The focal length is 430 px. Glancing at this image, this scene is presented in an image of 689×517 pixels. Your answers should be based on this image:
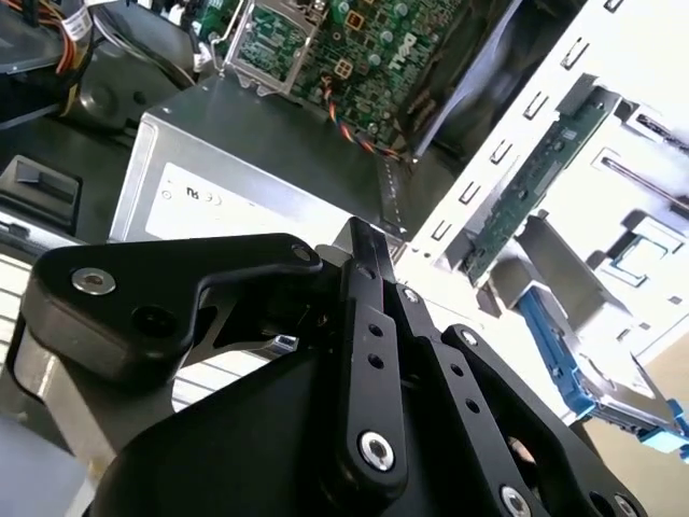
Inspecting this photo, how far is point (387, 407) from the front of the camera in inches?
2.80

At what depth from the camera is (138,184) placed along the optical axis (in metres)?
0.210

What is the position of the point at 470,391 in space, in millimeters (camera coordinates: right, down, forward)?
(26, 27, 87)

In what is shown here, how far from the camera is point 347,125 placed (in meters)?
0.336

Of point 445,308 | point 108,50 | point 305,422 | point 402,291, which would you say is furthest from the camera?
point 108,50

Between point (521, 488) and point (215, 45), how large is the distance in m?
0.318

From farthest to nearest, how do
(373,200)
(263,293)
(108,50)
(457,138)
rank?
(108,50)
(373,200)
(457,138)
(263,293)

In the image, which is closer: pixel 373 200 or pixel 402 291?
pixel 402 291

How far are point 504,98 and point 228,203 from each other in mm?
137

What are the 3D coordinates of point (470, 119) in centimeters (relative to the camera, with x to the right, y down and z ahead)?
(5.8, -6.3, 19.2)

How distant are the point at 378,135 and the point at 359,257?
0.230 m

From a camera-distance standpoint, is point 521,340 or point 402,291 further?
point 521,340

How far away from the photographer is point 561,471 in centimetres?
8.2

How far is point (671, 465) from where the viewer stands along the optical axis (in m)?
1.952

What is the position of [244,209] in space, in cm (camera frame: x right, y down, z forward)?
(-5.0, -2.4, 21.6)

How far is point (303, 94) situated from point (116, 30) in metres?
0.135

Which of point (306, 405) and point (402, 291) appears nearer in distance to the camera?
point (306, 405)

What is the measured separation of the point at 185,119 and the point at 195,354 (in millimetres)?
154

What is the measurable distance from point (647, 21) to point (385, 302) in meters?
0.330

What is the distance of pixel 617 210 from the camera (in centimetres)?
37.4

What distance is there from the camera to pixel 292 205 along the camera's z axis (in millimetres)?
215

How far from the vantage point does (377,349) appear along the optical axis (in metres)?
0.085

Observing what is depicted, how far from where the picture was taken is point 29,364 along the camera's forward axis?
0.233 ft
